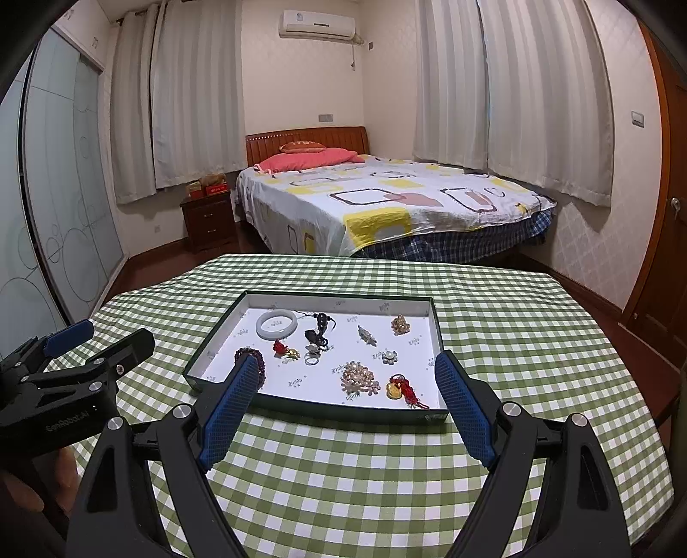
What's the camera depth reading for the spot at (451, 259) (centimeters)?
93.7

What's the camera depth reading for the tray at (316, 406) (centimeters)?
26.0

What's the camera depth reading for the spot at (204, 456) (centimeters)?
6.1

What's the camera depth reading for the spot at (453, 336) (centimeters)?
38.3

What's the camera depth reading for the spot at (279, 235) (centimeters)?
125.0

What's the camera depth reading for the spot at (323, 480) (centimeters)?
21.0

